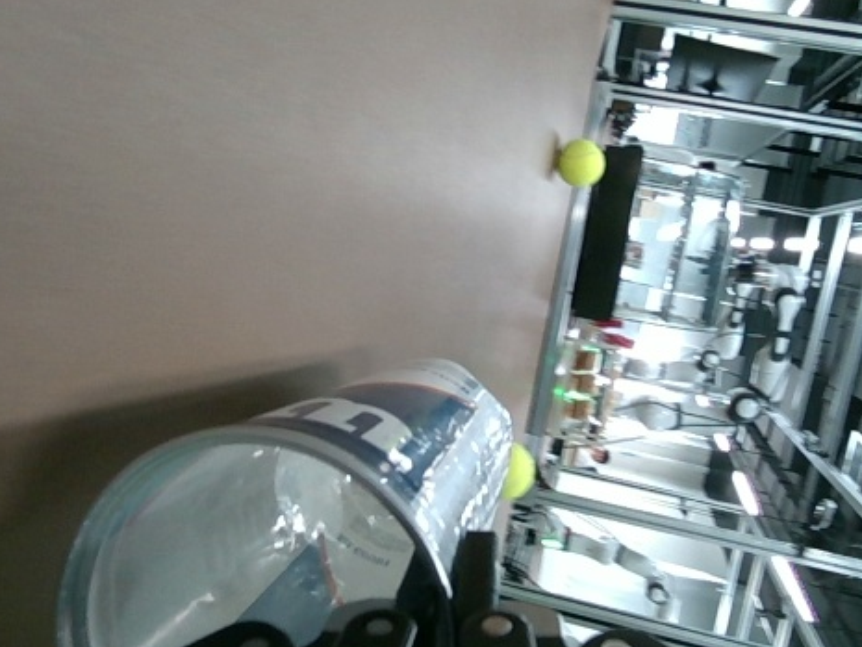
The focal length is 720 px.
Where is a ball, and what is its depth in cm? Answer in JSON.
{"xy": [583, 160], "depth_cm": 100.6}
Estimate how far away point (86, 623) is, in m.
0.146
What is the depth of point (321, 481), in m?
0.224
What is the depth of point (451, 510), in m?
0.155
